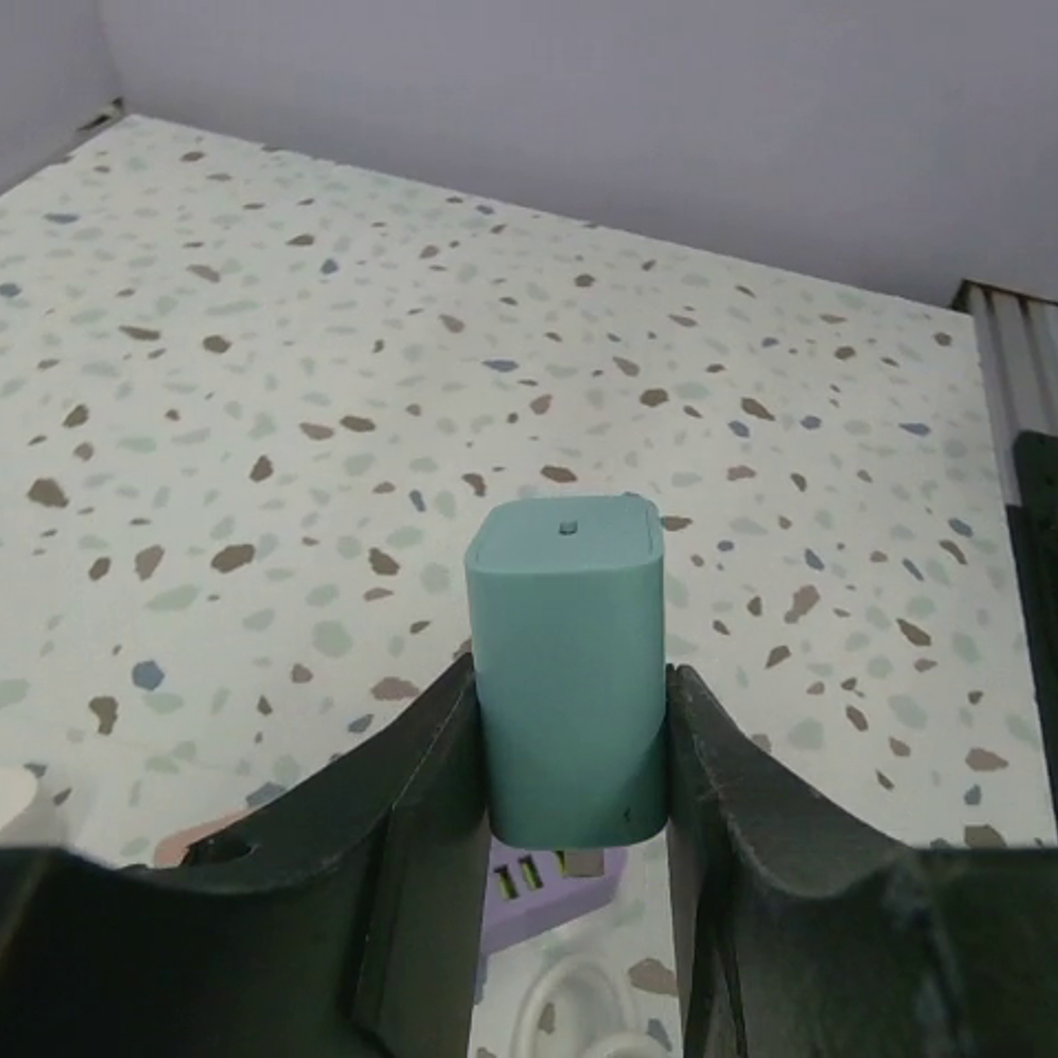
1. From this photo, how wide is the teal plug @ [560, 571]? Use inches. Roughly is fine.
1 inch
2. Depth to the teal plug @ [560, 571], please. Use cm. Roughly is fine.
11 centimetres
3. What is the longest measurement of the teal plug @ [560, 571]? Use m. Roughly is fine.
0.05 metres
